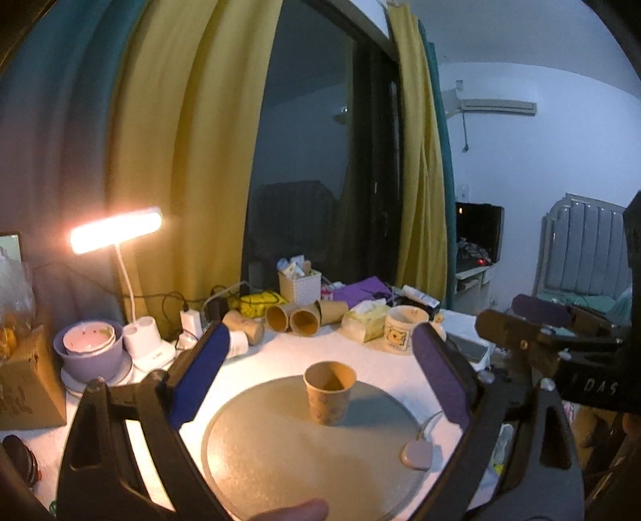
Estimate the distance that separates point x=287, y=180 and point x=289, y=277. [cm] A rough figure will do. 43 cm
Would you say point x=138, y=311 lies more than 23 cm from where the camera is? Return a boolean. True
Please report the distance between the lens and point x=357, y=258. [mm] 1396 mm
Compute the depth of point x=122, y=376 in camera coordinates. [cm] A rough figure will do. 32 cm
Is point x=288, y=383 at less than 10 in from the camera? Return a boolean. False
